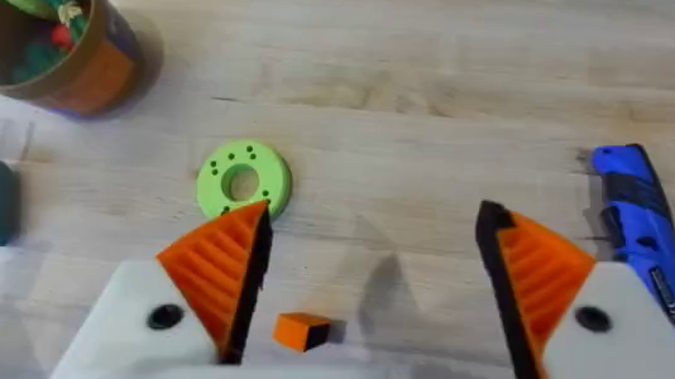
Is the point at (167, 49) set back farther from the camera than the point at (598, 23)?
yes
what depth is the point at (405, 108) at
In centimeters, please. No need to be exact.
around 46cm
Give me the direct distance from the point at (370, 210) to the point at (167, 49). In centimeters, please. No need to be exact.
around 29cm
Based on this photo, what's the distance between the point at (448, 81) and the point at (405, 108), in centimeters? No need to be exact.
around 5cm
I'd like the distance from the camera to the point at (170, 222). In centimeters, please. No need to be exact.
around 47cm
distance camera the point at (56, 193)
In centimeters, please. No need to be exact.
around 50cm
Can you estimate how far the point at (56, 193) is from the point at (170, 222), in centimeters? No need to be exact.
around 13cm
